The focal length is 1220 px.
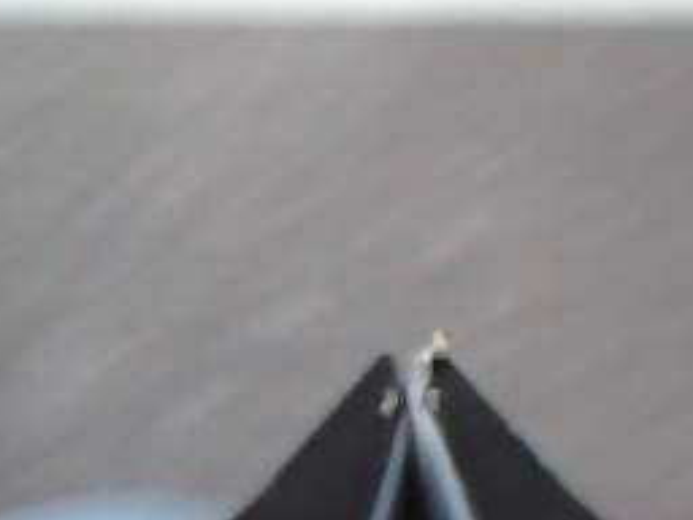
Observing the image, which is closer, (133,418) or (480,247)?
(133,418)

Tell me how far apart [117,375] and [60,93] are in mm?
286

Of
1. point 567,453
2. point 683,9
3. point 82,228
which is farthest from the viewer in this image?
point 683,9

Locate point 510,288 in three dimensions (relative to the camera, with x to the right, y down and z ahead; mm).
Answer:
(73, 13, 541)

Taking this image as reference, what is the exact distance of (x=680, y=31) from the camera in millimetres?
742

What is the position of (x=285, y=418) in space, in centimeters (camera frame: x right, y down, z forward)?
(-2.4, 6.2, 48.7)

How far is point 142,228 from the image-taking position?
61.1 centimetres

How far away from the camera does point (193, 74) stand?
0.75 meters

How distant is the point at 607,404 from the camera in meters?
0.47

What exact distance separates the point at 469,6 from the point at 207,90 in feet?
0.63

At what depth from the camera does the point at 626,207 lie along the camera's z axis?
58.6 centimetres

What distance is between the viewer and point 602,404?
473 mm

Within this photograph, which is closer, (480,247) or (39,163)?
(480,247)

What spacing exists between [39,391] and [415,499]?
42.3cm

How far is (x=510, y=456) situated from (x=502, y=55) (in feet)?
2.15

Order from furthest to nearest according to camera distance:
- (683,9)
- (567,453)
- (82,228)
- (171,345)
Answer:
(683,9) > (82,228) > (171,345) > (567,453)

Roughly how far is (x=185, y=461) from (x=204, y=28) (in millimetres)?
410

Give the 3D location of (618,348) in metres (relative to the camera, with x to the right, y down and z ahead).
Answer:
(0.111, 0.036, 0.500)

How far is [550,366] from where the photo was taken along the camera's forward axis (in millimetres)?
495

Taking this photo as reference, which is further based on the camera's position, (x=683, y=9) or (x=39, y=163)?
(x=683, y=9)

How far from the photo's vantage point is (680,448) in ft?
1.47

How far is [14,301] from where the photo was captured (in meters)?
0.57

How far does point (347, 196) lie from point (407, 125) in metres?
0.08
